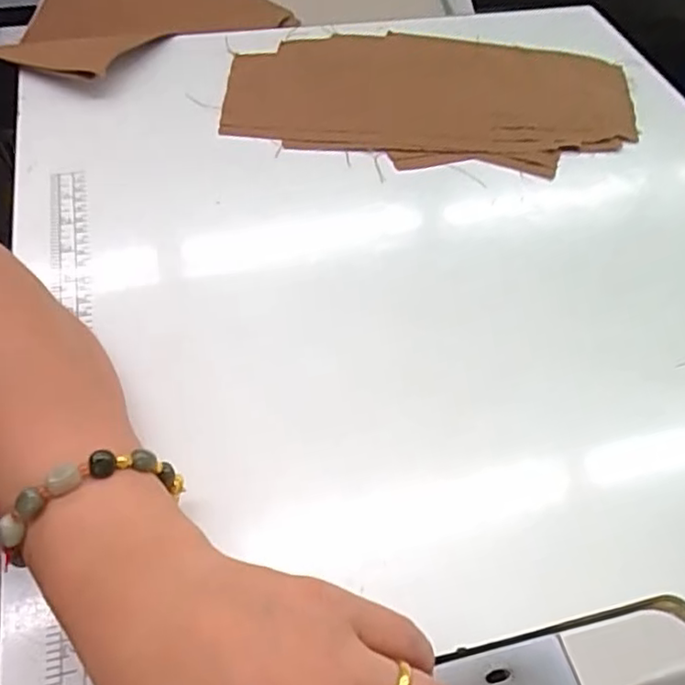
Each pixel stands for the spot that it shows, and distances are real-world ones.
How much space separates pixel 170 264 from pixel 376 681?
367 mm

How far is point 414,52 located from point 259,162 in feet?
0.612

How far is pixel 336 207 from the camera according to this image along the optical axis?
0.455 m

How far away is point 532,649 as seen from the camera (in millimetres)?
255

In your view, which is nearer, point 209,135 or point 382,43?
point 209,135

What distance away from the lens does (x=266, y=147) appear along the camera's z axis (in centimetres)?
44.7

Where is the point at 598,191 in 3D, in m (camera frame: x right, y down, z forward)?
(0.188, -0.111, 0.458)

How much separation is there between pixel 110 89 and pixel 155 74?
0.037m

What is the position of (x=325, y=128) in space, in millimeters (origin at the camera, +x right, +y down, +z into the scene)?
(-13, -160, 456)

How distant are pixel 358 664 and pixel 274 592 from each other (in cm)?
3.8

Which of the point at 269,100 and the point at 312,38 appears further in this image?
the point at 312,38

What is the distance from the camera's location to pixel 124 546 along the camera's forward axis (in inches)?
8.24

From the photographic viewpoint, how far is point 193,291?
493mm

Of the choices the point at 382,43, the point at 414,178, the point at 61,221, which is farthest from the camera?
the point at 382,43

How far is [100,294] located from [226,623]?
353mm

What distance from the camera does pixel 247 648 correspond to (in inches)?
7.59

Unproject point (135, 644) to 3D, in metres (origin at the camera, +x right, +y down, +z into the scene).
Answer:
(-0.070, 0.102, 0.195)

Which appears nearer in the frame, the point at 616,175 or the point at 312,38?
the point at 616,175

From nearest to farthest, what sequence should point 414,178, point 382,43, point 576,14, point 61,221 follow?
point 61,221
point 414,178
point 382,43
point 576,14

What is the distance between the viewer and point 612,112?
0.497 metres

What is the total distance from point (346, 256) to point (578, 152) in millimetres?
192

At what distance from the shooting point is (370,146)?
45.4 centimetres

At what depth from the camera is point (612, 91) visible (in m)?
0.515
